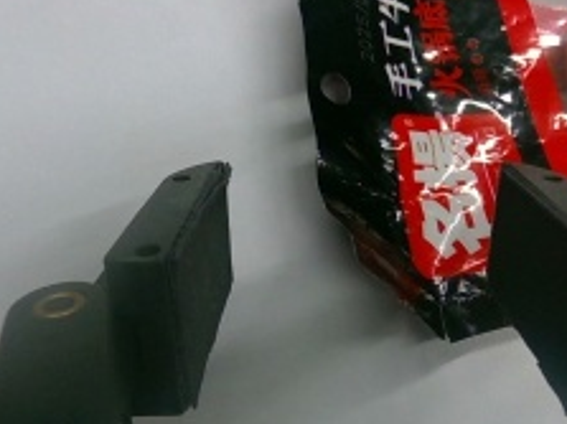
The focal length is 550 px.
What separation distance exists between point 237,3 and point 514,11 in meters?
0.07

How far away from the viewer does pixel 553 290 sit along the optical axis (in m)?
0.08

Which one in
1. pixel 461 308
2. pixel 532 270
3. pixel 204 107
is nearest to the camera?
pixel 532 270

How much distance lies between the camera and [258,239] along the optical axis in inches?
5.05

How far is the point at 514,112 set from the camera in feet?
0.43

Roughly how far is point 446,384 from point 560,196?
5.5 cm

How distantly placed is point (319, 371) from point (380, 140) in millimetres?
53

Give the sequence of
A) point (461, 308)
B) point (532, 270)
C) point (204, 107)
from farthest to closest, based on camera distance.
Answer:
point (204, 107)
point (461, 308)
point (532, 270)

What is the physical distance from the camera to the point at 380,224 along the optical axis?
119 millimetres

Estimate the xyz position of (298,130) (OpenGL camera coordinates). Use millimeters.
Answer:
(4, 21, -141)

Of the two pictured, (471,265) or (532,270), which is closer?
(532,270)

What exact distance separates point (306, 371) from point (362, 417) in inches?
0.61

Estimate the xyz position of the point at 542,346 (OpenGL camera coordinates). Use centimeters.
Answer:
(4.2, -2.2, -8.6)

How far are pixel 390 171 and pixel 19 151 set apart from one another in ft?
0.27

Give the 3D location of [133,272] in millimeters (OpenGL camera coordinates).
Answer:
(-20, -8, -76)

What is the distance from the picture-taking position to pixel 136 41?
0.14 meters

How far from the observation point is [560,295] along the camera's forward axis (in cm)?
8.0

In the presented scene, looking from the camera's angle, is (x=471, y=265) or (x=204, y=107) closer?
(x=471, y=265)

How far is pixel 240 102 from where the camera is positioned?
141 millimetres

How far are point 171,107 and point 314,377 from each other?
0.07 m

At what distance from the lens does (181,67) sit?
143 millimetres

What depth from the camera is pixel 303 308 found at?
0.12 m
